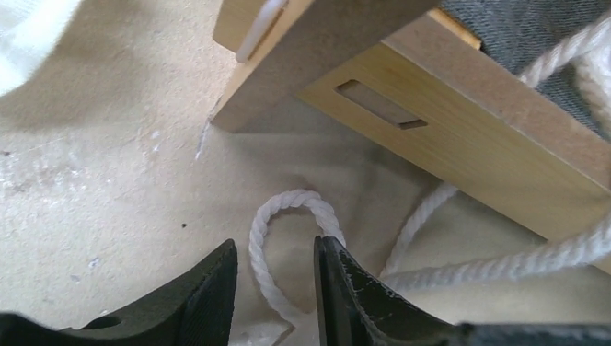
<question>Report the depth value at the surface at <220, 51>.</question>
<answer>15.6 centimeters.</answer>
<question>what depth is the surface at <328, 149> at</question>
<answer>17.0 centimeters.</answer>
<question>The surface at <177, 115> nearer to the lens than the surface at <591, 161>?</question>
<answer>Nope.</answer>
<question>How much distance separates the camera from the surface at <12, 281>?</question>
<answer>13.3 centimeters.</answer>
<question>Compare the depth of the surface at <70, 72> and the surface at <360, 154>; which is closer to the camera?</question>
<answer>The surface at <70, 72>.</answer>
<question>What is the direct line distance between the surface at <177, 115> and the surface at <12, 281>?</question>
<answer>8.1 centimeters.</answer>
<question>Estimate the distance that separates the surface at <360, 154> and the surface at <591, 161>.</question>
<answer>9.4 centimeters.</answer>
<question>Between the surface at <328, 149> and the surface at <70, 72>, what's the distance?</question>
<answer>10.1 centimeters.</answer>
